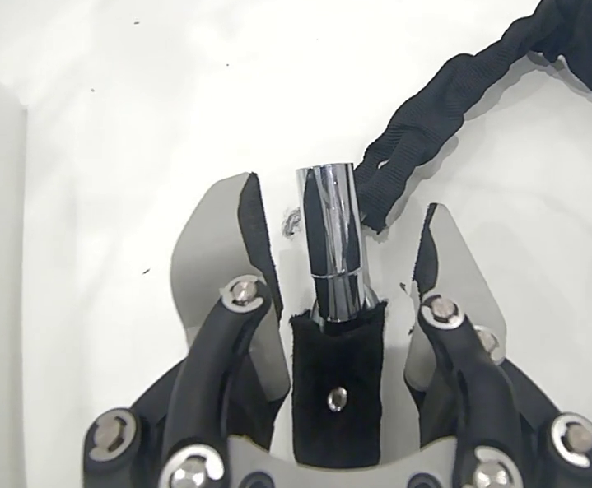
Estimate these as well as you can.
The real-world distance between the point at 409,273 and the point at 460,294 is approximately 5.4cm.
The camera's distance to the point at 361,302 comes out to 12.2cm.
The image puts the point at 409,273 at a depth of 14.8cm.
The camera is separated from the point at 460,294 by 9.4cm.
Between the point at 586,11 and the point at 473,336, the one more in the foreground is the point at 473,336.
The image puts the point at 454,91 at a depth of 14.9cm.
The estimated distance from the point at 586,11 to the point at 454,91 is 6.1cm.
